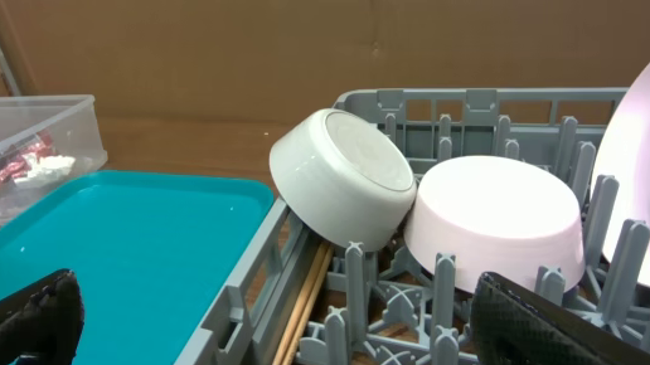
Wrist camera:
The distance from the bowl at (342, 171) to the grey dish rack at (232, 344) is 12 cm.
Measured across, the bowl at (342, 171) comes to 10 cm.
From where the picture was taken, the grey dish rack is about 21 cm away.
